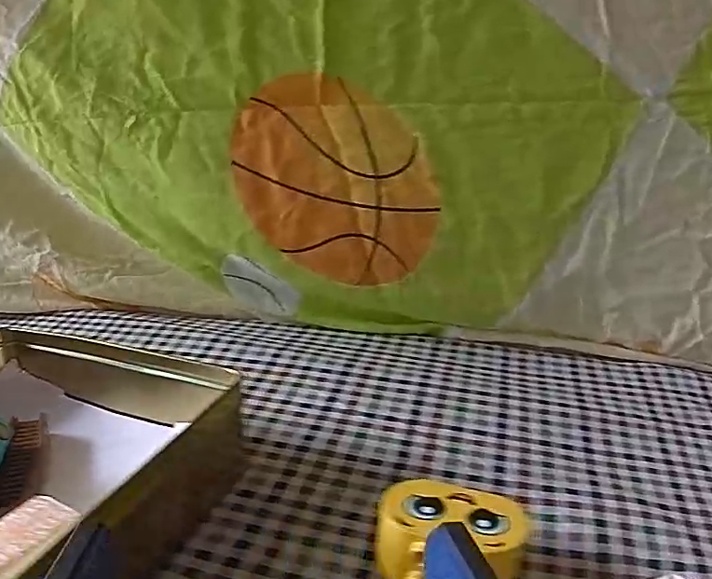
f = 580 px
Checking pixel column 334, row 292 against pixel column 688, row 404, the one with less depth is pixel column 688, row 404.
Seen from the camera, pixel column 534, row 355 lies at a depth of 44.7 cm.
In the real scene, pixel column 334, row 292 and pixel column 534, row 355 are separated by 16.9 cm, point to point.
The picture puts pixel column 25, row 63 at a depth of 40.7 cm.
